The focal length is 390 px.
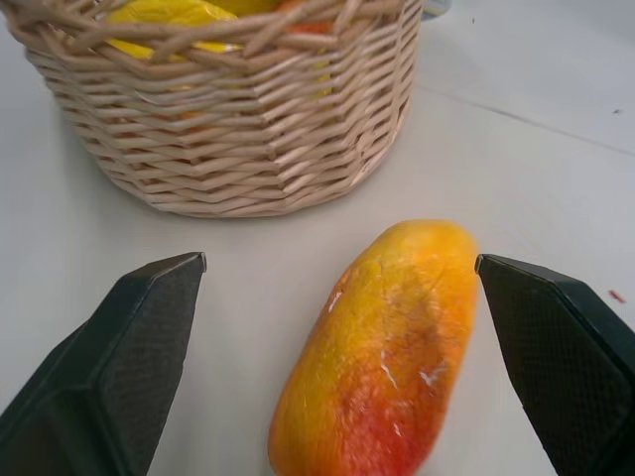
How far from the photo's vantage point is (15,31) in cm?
14.2

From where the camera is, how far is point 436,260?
13.8 centimetres

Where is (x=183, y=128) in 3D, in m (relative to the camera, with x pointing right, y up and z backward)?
(-0.052, 0.044, -0.158)

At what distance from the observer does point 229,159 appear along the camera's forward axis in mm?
172

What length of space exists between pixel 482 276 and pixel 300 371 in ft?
0.208

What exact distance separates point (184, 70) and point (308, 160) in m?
0.066

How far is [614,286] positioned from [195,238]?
209 mm

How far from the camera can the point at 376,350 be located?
11.8 centimetres

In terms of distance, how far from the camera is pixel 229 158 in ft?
0.565

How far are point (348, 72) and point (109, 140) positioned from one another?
107 mm

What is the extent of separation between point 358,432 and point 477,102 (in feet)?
0.819

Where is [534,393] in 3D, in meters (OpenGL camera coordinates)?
(0.043, -0.030, -0.075)

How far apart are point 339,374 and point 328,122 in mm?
106

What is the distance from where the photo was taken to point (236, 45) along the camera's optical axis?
135 millimetres

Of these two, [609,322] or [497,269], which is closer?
[609,322]

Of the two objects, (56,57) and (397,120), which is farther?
(397,120)

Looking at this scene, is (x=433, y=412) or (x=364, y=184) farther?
(x=364, y=184)

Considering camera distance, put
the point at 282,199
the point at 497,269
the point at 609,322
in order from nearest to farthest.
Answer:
the point at 609,322 < the point at 497,269 < the point at 282,199

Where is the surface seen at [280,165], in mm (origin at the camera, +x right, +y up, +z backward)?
(-14, 32, -176)

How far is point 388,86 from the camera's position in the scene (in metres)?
0.179

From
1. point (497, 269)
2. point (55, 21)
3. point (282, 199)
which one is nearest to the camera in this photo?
point (497, 269)

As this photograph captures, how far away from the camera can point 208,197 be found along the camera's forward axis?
19.2 centimetres

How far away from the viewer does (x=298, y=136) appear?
0.167 meters
